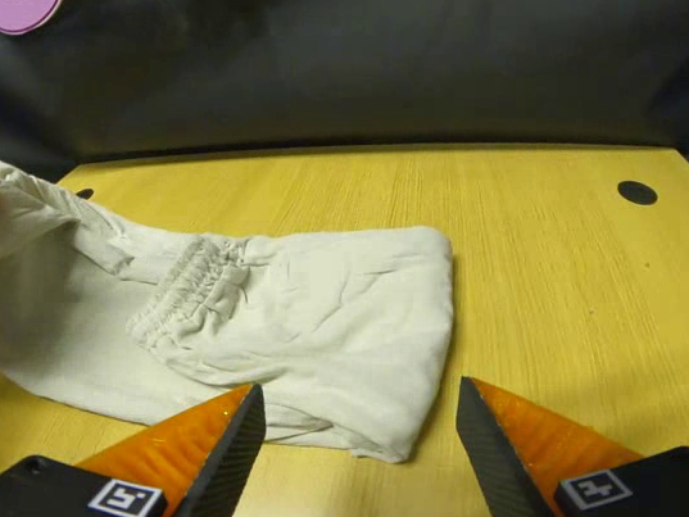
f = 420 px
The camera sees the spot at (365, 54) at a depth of 47.8 centimetres.
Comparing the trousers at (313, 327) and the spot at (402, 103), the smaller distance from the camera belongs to the trousers at (313, 327).
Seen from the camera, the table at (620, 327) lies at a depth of 28.9 centimetres.
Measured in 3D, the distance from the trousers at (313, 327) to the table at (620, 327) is 26.0 centimetres.
